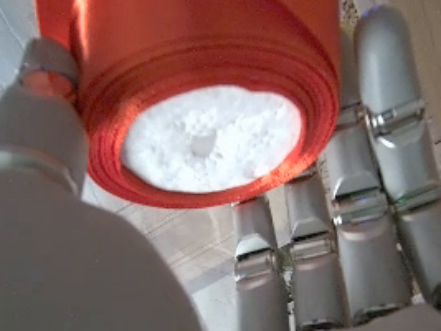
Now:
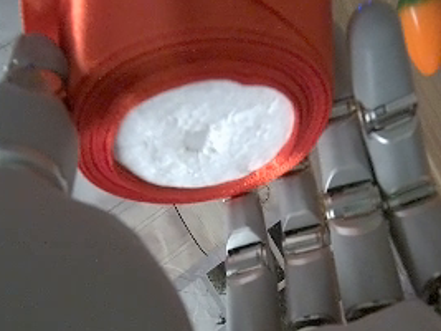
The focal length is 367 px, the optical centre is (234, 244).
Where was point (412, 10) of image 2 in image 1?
out of view
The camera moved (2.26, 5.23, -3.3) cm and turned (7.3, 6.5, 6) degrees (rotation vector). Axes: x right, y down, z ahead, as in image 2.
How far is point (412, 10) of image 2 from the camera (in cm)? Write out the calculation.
In image 1: out of view, so can't triangulate
Depth by eye ~ 31.8 cm
